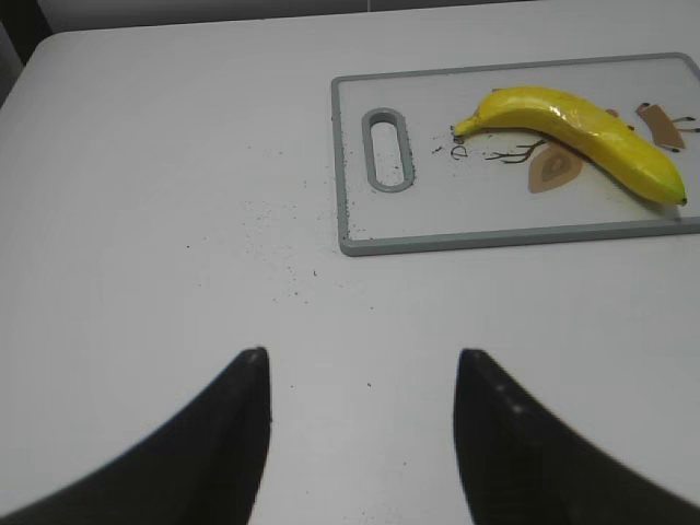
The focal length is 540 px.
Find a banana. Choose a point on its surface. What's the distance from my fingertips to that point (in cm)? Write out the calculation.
Where the fingertips would meet: pixel (362, 392), depth ≈ 12.0 cm
Banana: pixel (558, 114), depth ≈ 45.7 cm
Forward = object depth - fingertip depth = 45.7 - 12.0 = 33.7 cm
Right of the fingertips ≈ 17.2 cm
Down from the fingertips ≈ -14.5 cm
Straight-line distance = √(forward² + right² + down²) = √(33.7² + 17.2² + (-14.5)²) = 40.5 cm
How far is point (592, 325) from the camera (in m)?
0.366
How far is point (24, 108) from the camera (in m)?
0.570
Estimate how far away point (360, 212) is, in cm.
44.1
